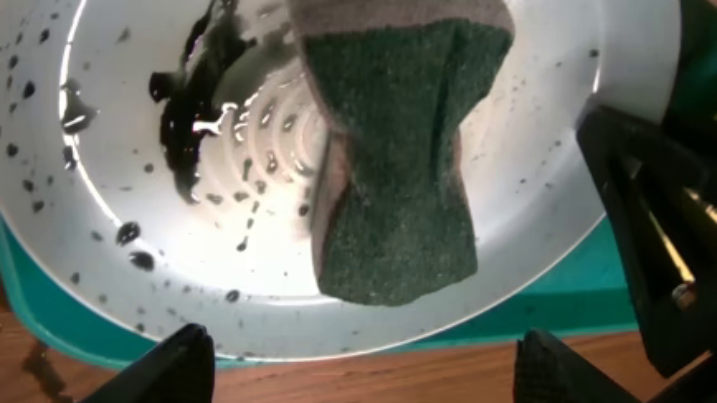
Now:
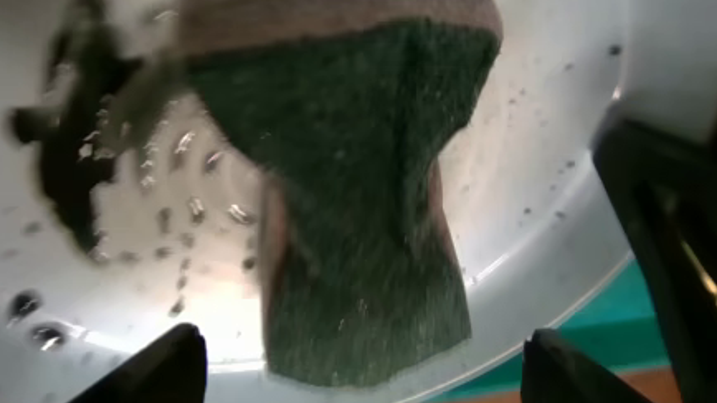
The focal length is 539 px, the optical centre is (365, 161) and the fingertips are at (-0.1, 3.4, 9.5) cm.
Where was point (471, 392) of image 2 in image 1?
[469, 340]
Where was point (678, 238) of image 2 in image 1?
[638, 197]
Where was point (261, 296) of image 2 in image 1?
[315, 234]
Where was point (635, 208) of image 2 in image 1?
[607, 173]
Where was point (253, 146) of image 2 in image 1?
[343, 101]
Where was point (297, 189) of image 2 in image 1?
[371, 133]
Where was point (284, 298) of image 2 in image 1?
[340, 227]
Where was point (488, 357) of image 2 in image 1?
[485, 303]
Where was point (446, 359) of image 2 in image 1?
[455, 296]
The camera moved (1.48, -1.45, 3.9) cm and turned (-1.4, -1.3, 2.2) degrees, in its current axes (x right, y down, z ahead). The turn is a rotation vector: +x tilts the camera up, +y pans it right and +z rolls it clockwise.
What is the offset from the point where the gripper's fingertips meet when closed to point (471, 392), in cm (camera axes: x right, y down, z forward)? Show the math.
Same point in image 1: (469, 340)
Lens distortion: small
Without the rotation = (469, 340) rotated by (1.4, 1.3, -2.2) degrees = (487, 322)
Parallax in y = 322 - 392 = -70 px
Pixels from centre = 322 - 161 = 161 px
Depth = (focal length · move down - pixels from centre · move ahead) / parallax = (539 · (-1.45) - 161 · 3.9) / (-70) = (-781.55 - 627.9) / (-70) = -1409.45 / (-70) = 20.1 cm
Right of the camera = (x - centre x) · depth / focal length = (471 - 365) · 20.1 / 539 = 4.0 cm
Down from the camera = (y - centre y) · depth / focal length = (392 - 161) · 20.1 / 539 = 8.6 cm
From the fingertips = (right, down, depth) - fingertips = (4.0, 8.6, 20.1) - (-0.1, 3.4, 9.5) = (4.1, 5.2, 10.6) cm
If I closed now, would that point be between the fingertips? no
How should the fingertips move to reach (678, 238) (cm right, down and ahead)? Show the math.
Same point in image 1: (638, 197)
Lens distortion: small
Without the rotation = (638, 197) rotated by (1.4, 1.3, -2.2) degrees = (654, 173)
Parallax in y = 173 - 238 = -65 px
Pixels from centre = 173 - 161 = 12 px
Depth = (focal length · move down - pixels from centre · move ahead) / parallax = (539 · (-1.45) - 12 · 3.9) / (-65) = (-781.55 - 46.8) / (-65) = -828.35 / (-65) = 12.7 cm
Right of the camera = (x - centre x) · depth / focal length = (678 - 365) · 12.7 / 539 = 7.4 cm
Down from the camera = (y - centre y) · depth / focal length = (238 - 161) · 12.7 / 539 = 1.8 cm
From the fingertips = (right, down, depth) - fingertips = (7.4, 1.8, 12.7) - (-0.1, 3.4, 9.5) = (7.5, -1.6, 3.2) cm
If I closed now, would that point be between the fingertips? no
